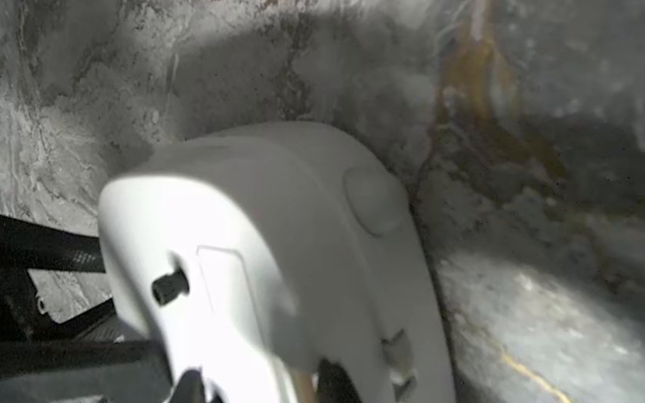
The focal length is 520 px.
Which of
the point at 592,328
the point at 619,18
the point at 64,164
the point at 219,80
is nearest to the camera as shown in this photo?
the point at 619,18

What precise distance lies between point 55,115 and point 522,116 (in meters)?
0.233

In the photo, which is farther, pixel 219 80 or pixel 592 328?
pixel 219 80

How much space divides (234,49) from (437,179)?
0.067 m

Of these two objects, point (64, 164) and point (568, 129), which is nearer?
point (568, 129)

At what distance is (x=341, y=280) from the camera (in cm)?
10.2

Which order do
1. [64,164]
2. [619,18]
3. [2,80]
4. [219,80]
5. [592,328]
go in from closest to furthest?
[619,18] → [592,328] → [219,80] → [64,164] → [2,80]

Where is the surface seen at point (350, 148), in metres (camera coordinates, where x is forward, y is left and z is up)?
(0.118, -0.005, 0.012)

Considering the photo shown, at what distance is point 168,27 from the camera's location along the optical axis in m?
0.160

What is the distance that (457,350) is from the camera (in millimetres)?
126

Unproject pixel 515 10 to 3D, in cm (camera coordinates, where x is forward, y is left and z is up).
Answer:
(9.1, -3.3, 3.1)

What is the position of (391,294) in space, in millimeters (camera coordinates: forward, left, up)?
(109, -13, -16)

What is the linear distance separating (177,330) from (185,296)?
1.2 centimetres

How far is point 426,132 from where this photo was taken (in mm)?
111

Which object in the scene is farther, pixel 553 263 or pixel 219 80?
pixel 219 80

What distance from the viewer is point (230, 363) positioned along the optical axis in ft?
0.384

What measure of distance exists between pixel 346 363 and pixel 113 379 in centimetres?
6.4

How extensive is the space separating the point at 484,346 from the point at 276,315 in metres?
0.047

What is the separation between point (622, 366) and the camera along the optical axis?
0.337ft

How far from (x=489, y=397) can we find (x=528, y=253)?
0.115ft

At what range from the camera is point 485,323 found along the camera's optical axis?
11.9 centimetres

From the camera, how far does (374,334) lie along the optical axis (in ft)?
0.347

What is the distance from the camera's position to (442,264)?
0.396ft
